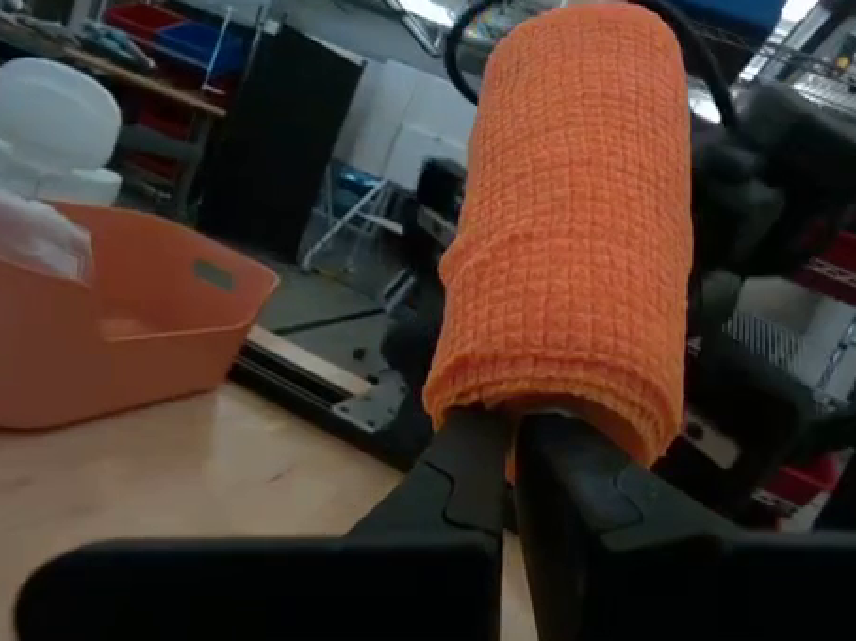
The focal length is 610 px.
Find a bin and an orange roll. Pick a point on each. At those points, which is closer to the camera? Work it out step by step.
Bin: pixel (42, 351), depth ≈ 38.6 cm
Orange roll: pixel (566, 261), depth ≈ 10.7 cm
Compare the depths: 10.7 < 38.6
Closer: orange roll
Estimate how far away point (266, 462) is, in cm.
50.0
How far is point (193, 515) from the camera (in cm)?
40.1
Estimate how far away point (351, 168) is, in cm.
442.4
